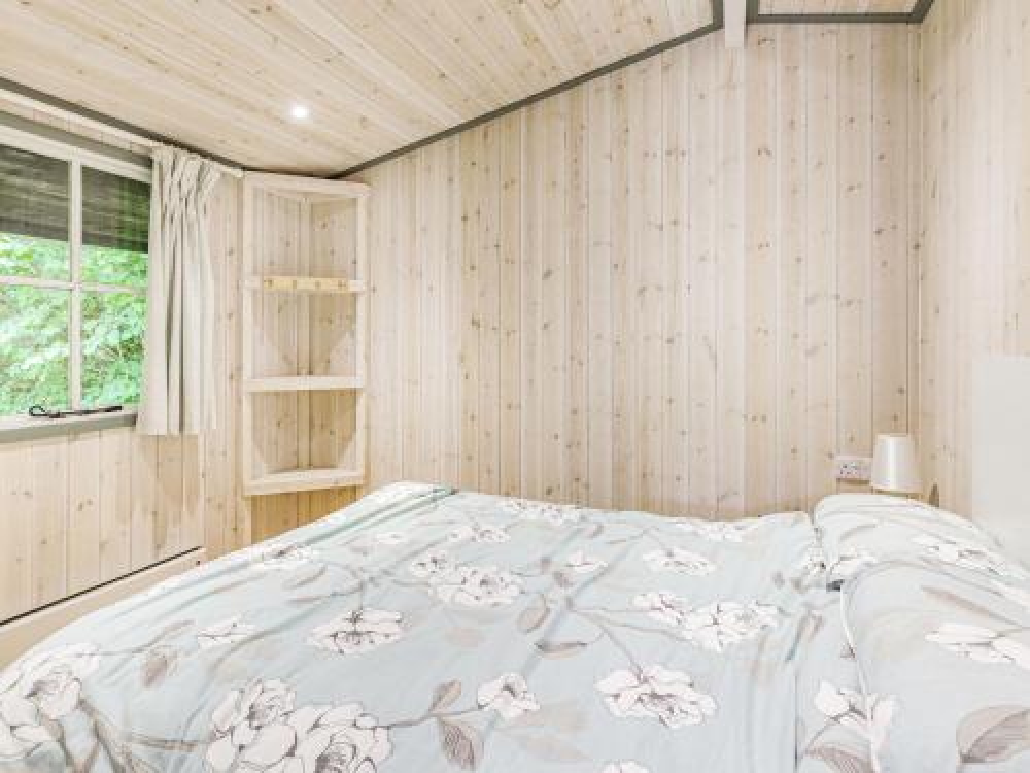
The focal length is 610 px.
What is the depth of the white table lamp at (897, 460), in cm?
219.9
